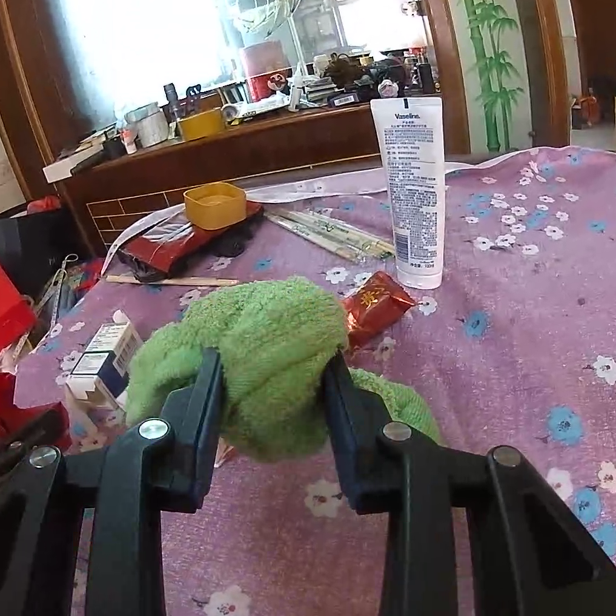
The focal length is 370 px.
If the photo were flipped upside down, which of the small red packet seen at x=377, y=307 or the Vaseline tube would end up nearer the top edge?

The small red packet

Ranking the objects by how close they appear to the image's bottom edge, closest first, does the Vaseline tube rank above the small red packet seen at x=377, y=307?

No

